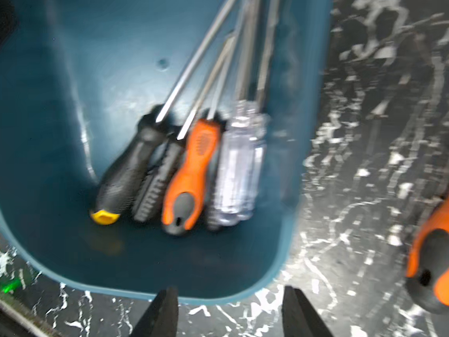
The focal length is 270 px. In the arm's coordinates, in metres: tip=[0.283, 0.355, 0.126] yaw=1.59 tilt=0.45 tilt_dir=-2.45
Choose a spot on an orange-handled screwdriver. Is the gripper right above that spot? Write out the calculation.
Orange-handled screwdriver: at (191, 178)
Where the gripper would land: (276, 203)
Offset right in the picture ≈ -0.057 m
Offset up in the picture ≈ 0.021 m
Picture right, in the arm's axes = (cos(yaw), sin(yaw)) = (cos(1.59), sin(1.59)) = (-0.019, 1.000)
Picture up, in the arm's axes = (-sin(yaw), cos(yaw)) = (-1.000, -0.019)
Move = offset right × picture right + offset up × picture up = -0.057 × (-0.019, 1.000) + 0.021 × (-1.000, -0.019) = (-0.020, -0.057) m
Target = tip + move = (0.283, 0.355) + (-0.020, -0.057) = (0.263, 0.298) m
Distance to move = √((-0.020)² + (-0.057)²) = 0.060 m
Lined up (within 0.02 m)? 0.060 ≥ 0.02, so no
